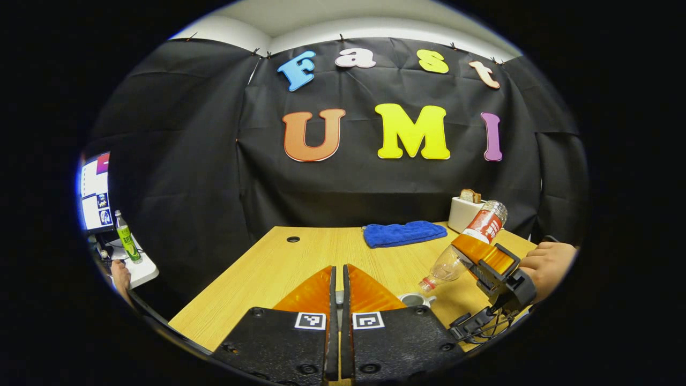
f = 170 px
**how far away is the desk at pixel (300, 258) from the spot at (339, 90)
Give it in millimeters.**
856

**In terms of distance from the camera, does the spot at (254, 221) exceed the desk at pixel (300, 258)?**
Yes

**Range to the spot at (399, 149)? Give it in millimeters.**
678

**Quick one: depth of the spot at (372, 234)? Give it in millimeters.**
607

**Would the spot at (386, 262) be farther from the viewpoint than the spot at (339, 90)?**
No

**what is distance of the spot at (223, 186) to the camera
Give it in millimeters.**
678

